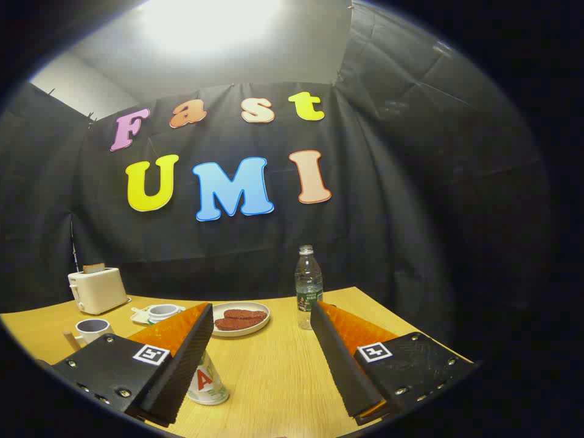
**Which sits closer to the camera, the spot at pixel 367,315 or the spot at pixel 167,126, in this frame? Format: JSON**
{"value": "spot at pixel 367,315"}

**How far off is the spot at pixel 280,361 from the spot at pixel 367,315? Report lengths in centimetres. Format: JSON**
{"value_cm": 26.7}

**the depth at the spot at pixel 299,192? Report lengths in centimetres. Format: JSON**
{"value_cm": 87.9}

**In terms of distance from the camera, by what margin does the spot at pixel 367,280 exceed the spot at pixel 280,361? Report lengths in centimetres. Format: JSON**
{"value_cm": 54.7}

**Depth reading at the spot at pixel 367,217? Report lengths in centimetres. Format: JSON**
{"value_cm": 86.1}

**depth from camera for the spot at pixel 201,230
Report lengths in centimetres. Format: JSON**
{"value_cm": 81.0}

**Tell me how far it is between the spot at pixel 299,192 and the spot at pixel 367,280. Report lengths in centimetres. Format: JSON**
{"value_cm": 55.7}

